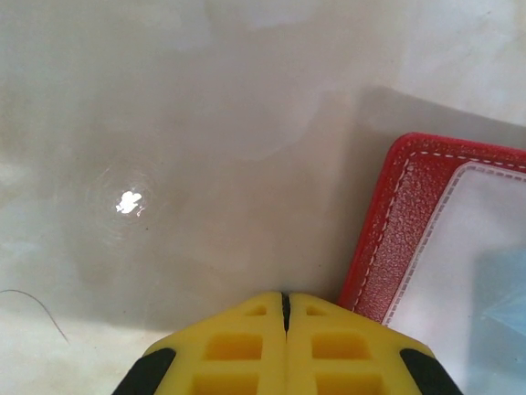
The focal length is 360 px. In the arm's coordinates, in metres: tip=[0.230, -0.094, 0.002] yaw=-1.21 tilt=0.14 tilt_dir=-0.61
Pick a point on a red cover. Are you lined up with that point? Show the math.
Red cover: at (421, 164)
Going straight down, the gripper lands at: (289, 309)
Gap right in the image ~ 0.026 m
Gap up in the image ~ 0.041 m
Image right, in the arm's axes = (cos(yaw), sin(yaw)) = (cos(-1.21), sin(-1.21)) = (0.353, -0.936)
Image up, in the arm's axes = (-sin(yaw), cos(yaw)) = (0.936, 0.353)
Move = gap right * image right + gap up * image up = 0.026 * (0.353, -0.936) + 0.041 * (0.936, 0.353) = (0.048, -0.010) m
New position = tip + move = (0.230, -0.094) + (0.048, -0.010) = (0.278, -0.104) m
Distance to move = sqrt(0.048**2 + (-0.010)**2) = 0.049 m
Lined up (within 0.02 m)? 0.049 >= 0.02, so no
